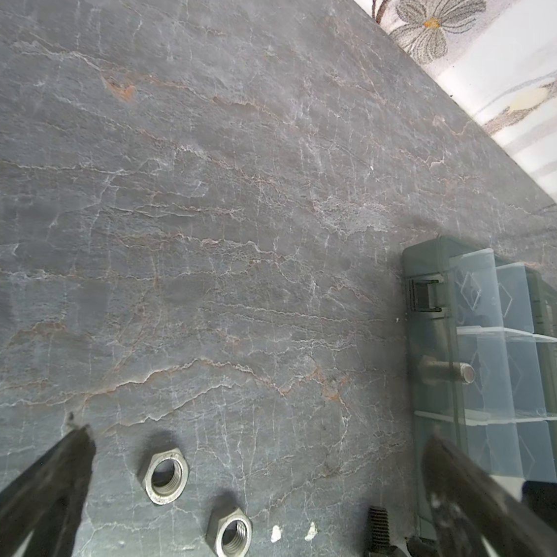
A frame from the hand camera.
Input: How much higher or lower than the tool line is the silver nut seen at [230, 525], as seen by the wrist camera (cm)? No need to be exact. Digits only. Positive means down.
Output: 13
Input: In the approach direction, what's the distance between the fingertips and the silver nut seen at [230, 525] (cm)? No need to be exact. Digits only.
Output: 5
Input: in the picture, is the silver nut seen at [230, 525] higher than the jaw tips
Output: no
